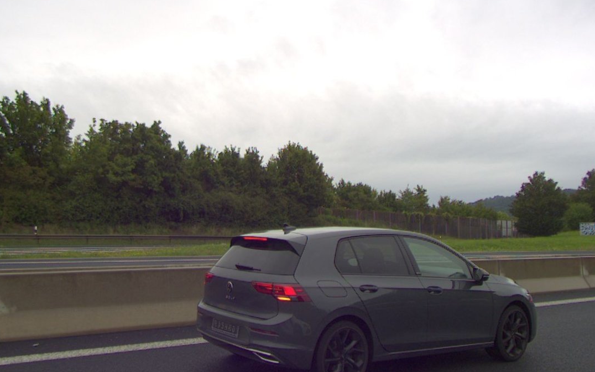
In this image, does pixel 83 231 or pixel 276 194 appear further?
pixel 276 194

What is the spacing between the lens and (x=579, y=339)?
785 centimetres

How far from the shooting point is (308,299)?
4.75 meters

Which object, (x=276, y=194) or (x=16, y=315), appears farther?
(x=276, y=194)

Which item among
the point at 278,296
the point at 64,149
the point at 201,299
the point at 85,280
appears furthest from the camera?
the point at 64,149

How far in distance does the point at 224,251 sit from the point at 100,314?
10.9 feet

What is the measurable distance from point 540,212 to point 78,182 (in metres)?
53.1

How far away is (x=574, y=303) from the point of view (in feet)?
37.3

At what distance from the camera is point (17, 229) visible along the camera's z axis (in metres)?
39.7

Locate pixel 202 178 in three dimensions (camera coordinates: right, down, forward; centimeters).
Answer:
(-1049, -83, 5926)

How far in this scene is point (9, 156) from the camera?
4162cm

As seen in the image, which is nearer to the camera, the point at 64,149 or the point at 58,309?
the point at 58,309

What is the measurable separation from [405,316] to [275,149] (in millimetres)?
64091

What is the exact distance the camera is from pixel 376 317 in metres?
5.26

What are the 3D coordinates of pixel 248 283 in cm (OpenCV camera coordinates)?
(-41, 77, 442)

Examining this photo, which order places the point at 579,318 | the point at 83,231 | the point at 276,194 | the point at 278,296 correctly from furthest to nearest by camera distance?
the point at 276,194
the point at 83,231
the point at 579,318
the point at 278,296

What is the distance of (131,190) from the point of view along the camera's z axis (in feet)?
163

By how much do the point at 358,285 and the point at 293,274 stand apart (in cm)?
75

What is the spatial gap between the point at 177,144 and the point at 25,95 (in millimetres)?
17230

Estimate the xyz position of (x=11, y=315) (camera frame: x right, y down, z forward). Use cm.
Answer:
(-354, 154, 626)

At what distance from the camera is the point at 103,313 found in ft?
22.9

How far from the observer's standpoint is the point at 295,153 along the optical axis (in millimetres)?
69261

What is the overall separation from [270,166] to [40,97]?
93.9ft
